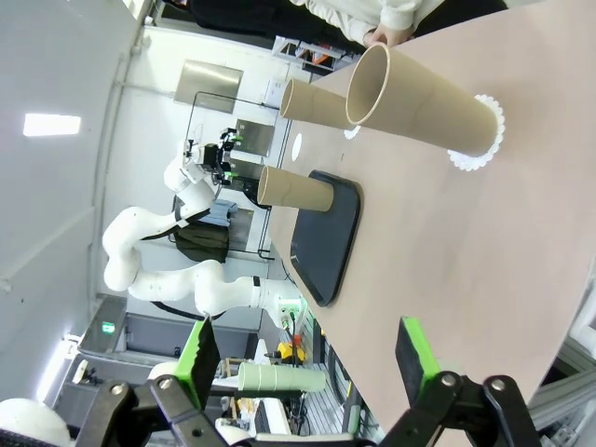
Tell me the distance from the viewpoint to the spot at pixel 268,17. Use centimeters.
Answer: 205.1 centimeters
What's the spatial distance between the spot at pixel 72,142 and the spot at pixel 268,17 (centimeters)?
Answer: 228.2 centimeters
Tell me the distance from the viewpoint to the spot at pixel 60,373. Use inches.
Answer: 114.0 inches
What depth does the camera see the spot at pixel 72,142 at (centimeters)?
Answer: 278.3 centimeters
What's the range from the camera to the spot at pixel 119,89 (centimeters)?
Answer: 363.5 centimeters
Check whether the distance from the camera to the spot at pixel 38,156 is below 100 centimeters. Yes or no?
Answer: no
